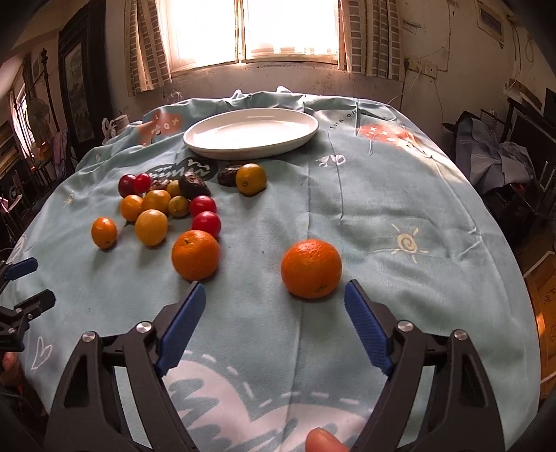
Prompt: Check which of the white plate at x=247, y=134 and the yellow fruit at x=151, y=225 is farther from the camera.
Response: The white plate

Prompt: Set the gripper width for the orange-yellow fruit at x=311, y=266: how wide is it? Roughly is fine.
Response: 4 centimetres

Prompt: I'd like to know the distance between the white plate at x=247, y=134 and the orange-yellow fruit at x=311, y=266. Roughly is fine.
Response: 34 centimetres

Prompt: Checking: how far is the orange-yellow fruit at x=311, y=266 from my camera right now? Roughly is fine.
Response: 14 centimetres

